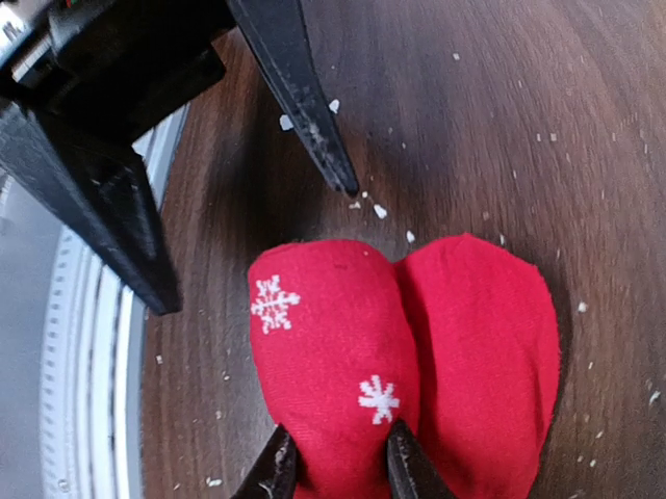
left or right to line up w/ the white snowflake @ (272,306)?
left
Where do I need to move, side to side and up and down, to be pointing at the red snowflake sock @ (334,348)? Use mm.
2 to the left, then 36 up
How far must the jaws travel forward to reach the level of the white snowflake @ (272,306)? Use mm. Leave out the unit.
10
